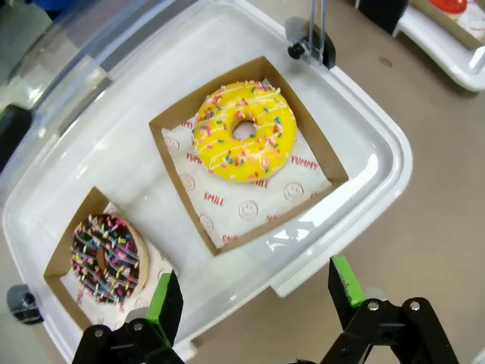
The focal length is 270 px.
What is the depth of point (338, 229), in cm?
22.1
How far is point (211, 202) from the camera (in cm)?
24.6
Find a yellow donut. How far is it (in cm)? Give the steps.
Location: (251, 159)
Edges: (192, 131), (295, 131)
Apparent size = 295 - 192 = 103 px
Actual size ~ 9.0 cm
Depth = focal length * actual size / apparent size = 270 * 9.0 / 103 = 23.6 cm
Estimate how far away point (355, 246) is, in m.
0.237
